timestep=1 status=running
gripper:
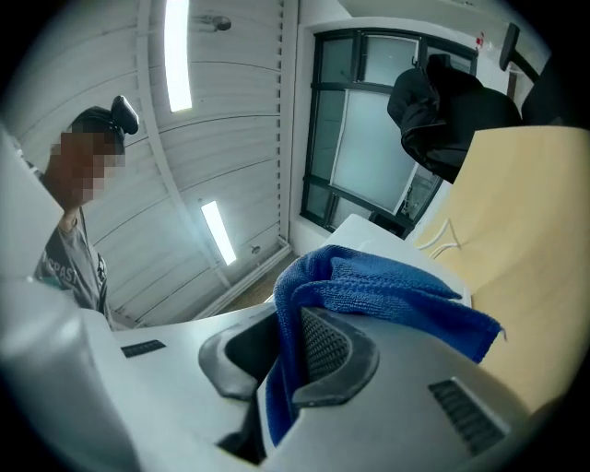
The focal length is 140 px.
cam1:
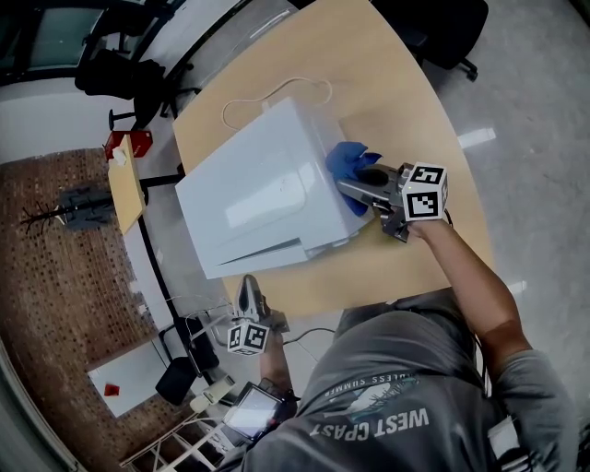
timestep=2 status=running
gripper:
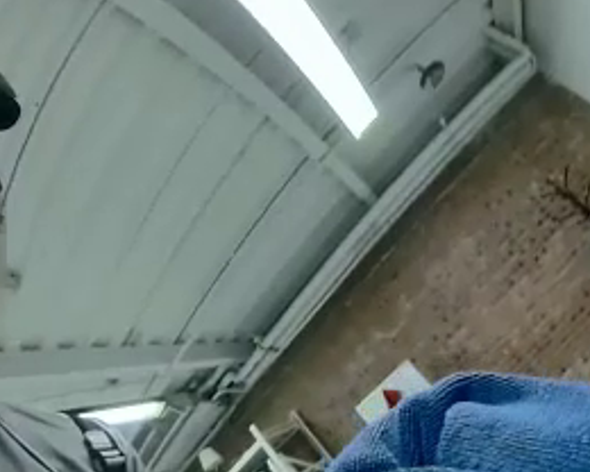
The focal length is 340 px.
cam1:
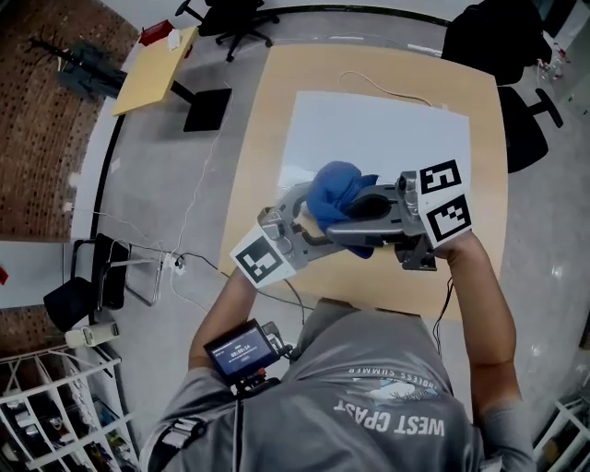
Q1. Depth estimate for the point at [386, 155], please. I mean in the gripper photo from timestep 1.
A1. approximately 1.70 m

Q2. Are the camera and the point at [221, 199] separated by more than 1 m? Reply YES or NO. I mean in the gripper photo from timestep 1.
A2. YES

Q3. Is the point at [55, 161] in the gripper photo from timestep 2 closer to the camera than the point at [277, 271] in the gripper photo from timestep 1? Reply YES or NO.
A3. YES

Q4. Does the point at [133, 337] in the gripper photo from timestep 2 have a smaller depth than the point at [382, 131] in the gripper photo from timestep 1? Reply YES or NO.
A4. NO

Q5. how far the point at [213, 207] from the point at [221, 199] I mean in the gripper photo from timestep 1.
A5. approximately 0.50 m

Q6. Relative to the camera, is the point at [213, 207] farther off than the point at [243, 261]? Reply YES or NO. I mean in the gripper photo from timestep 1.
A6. NO

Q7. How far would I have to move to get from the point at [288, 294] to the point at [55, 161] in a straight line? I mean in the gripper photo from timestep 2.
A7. approximately 2.43 m

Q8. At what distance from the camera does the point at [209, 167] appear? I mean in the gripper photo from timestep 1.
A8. approximately 1.63 m

